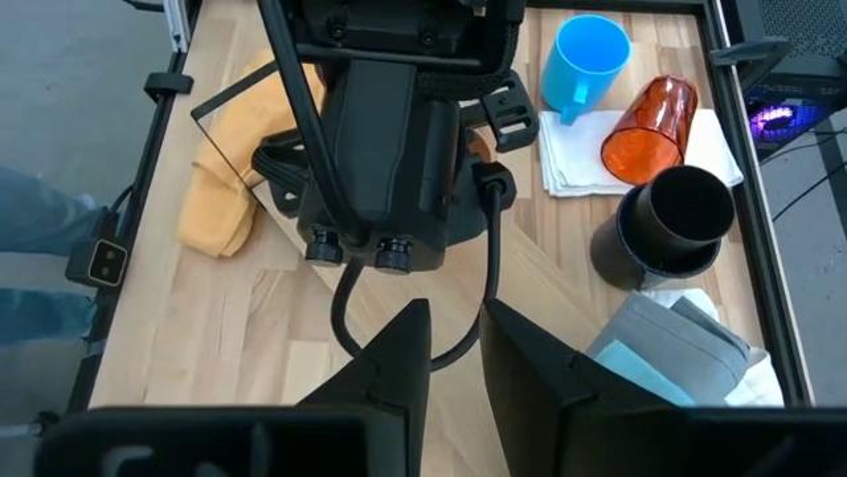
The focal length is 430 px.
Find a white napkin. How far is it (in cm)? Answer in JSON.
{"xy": [569, 151], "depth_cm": 53.8}
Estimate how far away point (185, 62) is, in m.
0.58
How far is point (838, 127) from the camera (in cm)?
150.5
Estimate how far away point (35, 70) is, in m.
1.56
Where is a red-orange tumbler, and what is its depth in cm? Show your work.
Position in the image: (650, 126)
Endpoints: (626, 110), (685, 155)
Size in the image = √((685 - 626)² + (155 - 110)²) = 74 px
Physical size ≈ 8.3 cm
Distance from the camera = focal length · physical size / size in the image = 430 · 8.3 / 74 = 48.2 cm
